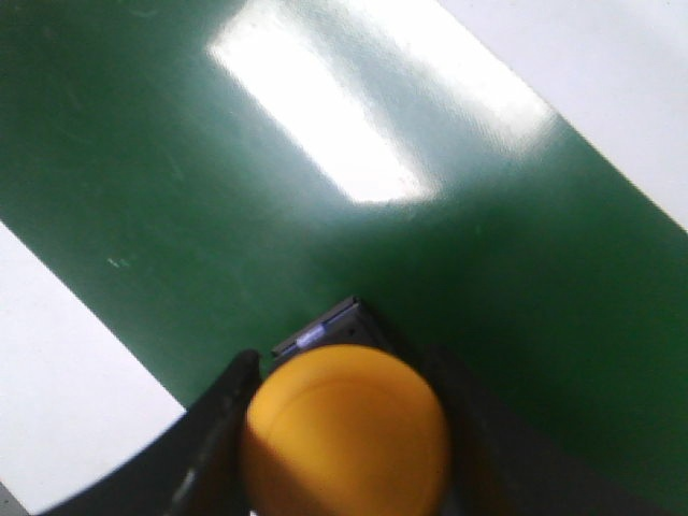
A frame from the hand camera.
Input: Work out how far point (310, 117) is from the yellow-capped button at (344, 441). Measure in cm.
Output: ~11.1 centimetres
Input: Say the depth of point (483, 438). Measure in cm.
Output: ~7.8 centimetres
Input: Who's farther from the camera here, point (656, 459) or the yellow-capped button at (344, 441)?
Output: Point (656, 459)
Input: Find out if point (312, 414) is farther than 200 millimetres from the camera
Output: No
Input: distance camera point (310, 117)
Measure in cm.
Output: ~16.9 centimetres
